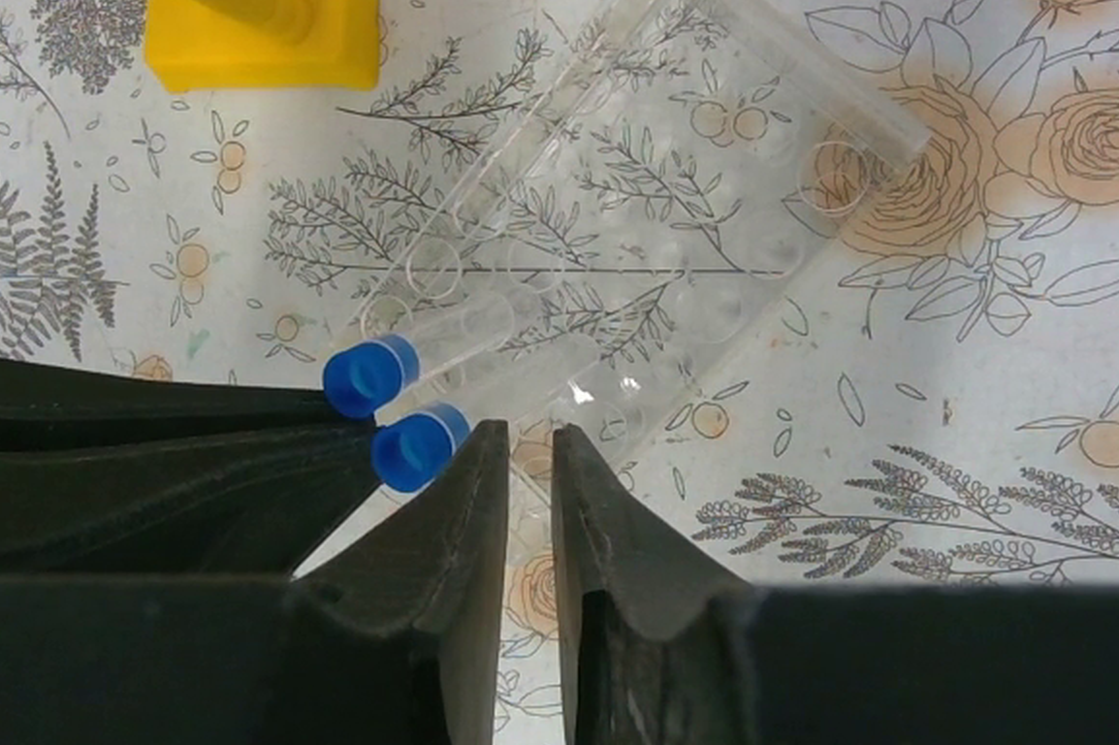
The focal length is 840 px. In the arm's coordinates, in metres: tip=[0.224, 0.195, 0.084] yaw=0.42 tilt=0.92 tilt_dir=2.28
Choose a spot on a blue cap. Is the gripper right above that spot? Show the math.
Blue cap: at (369, 371)
Spot straight below the gripper: (639, 408)
Offset right in the image ≈ -0.027 m
Offset up in the image ≈ 0.013 m
Image right, in the arm's axes = (cos(yaw), sin(yaw)) = (cos(0.42), sin(0.42)) = (0.913, 0.408)
Image up, in the arm's axes = (-sin(yaw), cos(yaw)) = (-0.408, 0.913)
Move = offset right · image right + offset up · image up = -0.027 · (0.913, 0.408) + 0.013 · (-0.408, 0.913) = (-0.030, 0.001) m
New position = tip + move = (0.224, 0.195) + (-0.030, 0.001) = (0.194, 0.196) m
Distance to move = √((-0.030)² + 0.001²) = 0.030 m
Lined up (within 0.02 m)? 0.030 ≥ 0.02, so no
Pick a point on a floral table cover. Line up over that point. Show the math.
Floral table cover: at (1030, 398)
Spot straight below the gripper: (639, 408)
Offset right in the image ≈ 0.093 m
Offset up in the image ≈ 0.004 m
Image right, in the arm's axes = (cos(yaw), sin(yaw)) = (cos(0.42), sin(0.42)) = (0.913, 0.408)
Image up, in the arm's axes = (-sin(yaw), cos(yaw)) = (-0.408, 0.913)
Move = offset right · image right + offset up · image up = 0.093 · (0.913, 0.408) + 0.004 · (-0.408, 0.913) = (0.083, 0.042) m
New position = tip + move = (0.224, 0.195) + (0.083, 0.042) = (0.307, 0.237) m
Distance to move = √(0.083² + 0.042²) = 0.093 m
Lined up before moving (within 0.02 m)? 0.093 ≥ 0.02, so no
